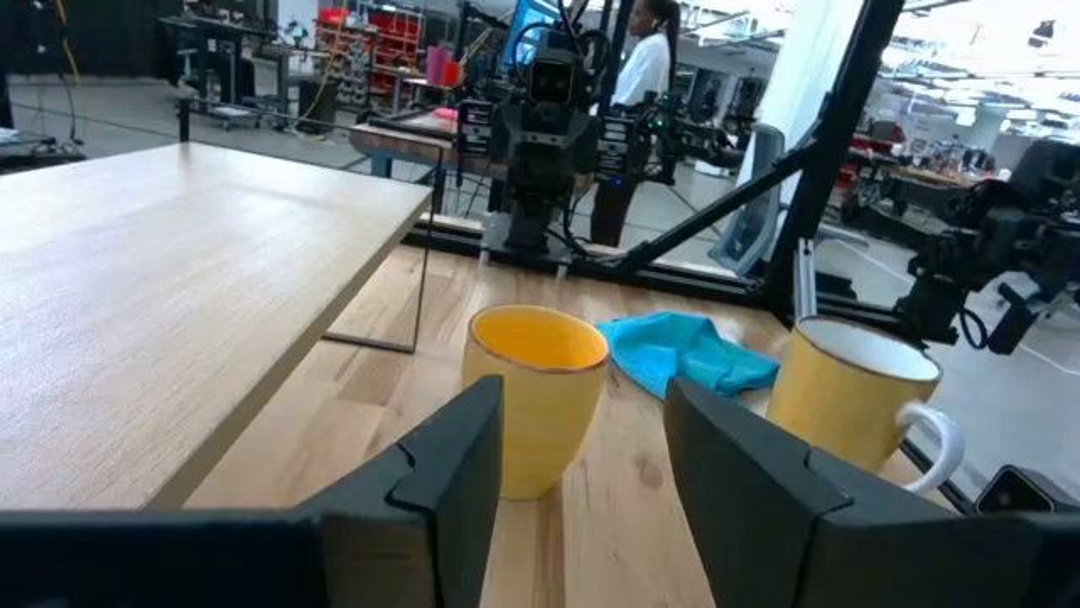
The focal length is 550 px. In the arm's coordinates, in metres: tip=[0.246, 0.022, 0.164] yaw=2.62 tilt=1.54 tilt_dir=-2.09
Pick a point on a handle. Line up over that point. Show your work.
Handle: pixel (913, 411)
Spot straight below the gripper: (554, 558)
Gap right in the image ≈ 0.257 m
Gap up in the image ≈ 0.219 m
Image right, in the arm's axes = (cos(yaw), sin(yaw)) = (cos(2.62), sin(2.62)) = (-0.867, 0.498)
Image up, in the arm's axes = (-sin(yaw), cos(yaw)) = (-0.498, -0.867)
Move = gap right × image right + gap up × image up = 0.257 × (-0.867, 0.498) + 0.219 × (-0.498, -0.867) = (-0.332, -0.062) m
Goal = tip + move = (0.246, 0.022) + (-0.332, -0.062) = (-0.086, -0.040) m
Distance to move = √((-0.332)² + (-0.062)²) = 0.338 m
Lined up to begin with (within 0.02 m)? 0.338 ≥ 0.02, so no
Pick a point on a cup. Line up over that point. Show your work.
Cup: pixel (530, 345)
Spot straight below the gripper: (554, 558)
Gap right in the image ≈ -0.002 m
Gap up in the image ≈ 0.235 m
Image right, in the arm's axes = (cos(yaw), sin(yaw)) = (cos(2.62), sin(2.62)) = (-0.867, 0.498)
Image up, in the arm's axes = (-sin(yaw), cos(yaw)) = (-0.498, -0.867)
Move = gap right × image right + gap up × image up = -0.002 × (-0.867, 0.498) + 0.235 × (-0.498, -0.867) = (-0.115, -0.205) m
Goal = tip + move = (0.246, 0.022) + (-0.115, -0.205) = (0.131, -0.183) m
Distance to move = √((-0.115)² + (-0.205)²) = 0.235 m
Lined up to begin with (within 0.02 m)? 0.235 ≥ 0.02, so no
